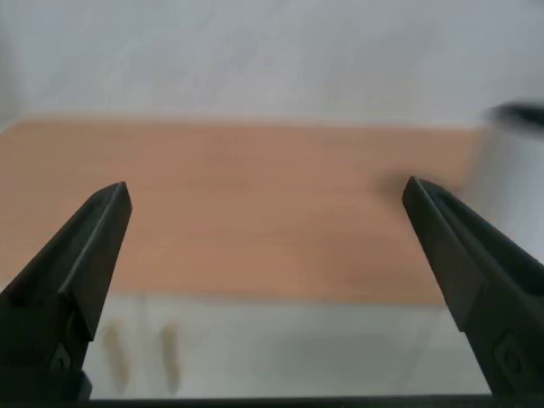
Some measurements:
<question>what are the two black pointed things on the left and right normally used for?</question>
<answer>they're gripper fingers, used for grabbing and holding things.</answer>
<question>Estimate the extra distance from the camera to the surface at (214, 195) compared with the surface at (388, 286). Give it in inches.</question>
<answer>It's 5.8 inches deeper.</answer>
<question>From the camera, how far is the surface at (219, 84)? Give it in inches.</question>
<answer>It's about 34.2 inches away.</answer>
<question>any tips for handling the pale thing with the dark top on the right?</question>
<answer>move in slowly so the right finger doesn't bump it and knock it over.</answer>
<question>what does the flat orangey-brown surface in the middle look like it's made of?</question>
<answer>it looks like wood, or something with a wood-look finish.</answer>
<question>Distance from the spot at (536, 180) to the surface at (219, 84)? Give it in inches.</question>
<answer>Estimated: 26.2 inches.</answer>
